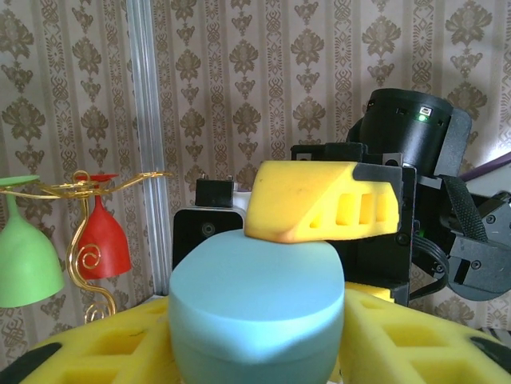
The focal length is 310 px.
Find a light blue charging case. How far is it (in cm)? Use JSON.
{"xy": [256, 306], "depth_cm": 5.8}
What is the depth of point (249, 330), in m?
0.053
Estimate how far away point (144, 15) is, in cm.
73.5
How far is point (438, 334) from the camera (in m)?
0.063
